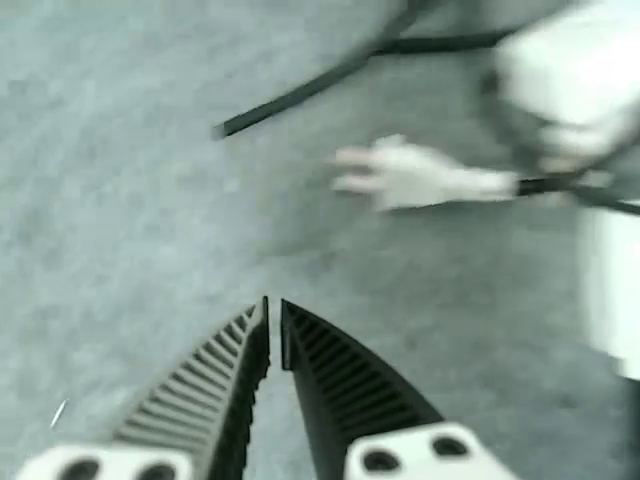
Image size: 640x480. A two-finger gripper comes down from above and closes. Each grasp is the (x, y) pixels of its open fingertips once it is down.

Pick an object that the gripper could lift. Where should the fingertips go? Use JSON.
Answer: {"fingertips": [[472, 238], [485, 145]]}

